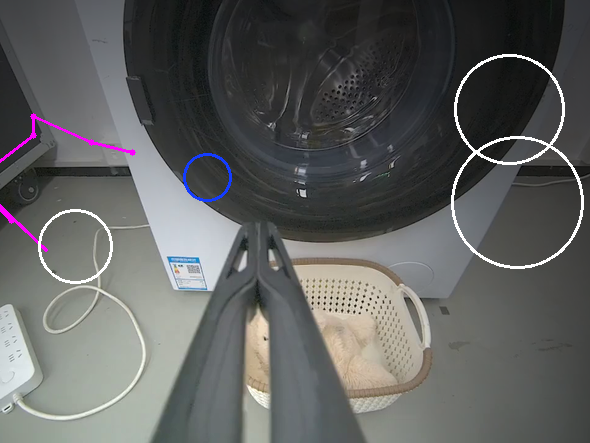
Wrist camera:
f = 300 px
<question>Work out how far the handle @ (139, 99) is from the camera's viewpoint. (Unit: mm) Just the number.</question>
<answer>354</answer>
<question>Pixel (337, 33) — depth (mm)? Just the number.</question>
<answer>384</answer>
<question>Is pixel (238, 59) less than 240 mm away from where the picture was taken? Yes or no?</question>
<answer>no</answer>
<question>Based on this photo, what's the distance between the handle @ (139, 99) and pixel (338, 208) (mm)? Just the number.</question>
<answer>312</answer>
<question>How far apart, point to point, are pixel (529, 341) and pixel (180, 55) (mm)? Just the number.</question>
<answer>814</answer>
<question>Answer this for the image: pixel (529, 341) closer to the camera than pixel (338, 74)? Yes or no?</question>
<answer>no</answer>
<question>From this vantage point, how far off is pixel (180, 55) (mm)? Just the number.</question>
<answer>354</answer>
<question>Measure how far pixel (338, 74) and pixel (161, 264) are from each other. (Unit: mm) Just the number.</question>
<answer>629</answer>
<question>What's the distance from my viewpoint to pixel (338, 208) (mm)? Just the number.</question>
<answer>464</answer>
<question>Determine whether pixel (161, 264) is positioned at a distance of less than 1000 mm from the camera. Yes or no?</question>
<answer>yes</answer>
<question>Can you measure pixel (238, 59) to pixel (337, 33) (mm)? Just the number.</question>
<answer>133</answer>
